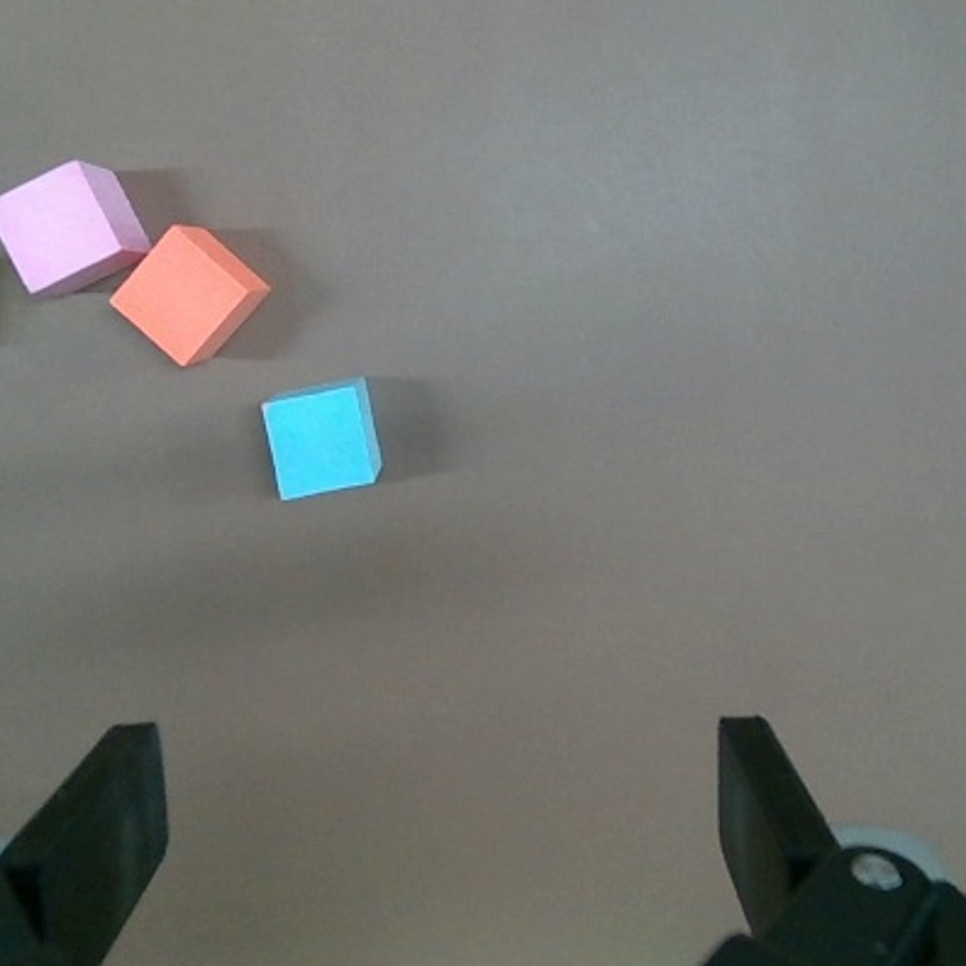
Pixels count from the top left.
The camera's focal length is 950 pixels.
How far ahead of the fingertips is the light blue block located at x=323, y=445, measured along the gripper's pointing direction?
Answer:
41.1 cm
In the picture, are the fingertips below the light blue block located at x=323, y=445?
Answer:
yes
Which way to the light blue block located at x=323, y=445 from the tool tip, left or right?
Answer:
left
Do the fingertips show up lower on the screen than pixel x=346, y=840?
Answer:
no
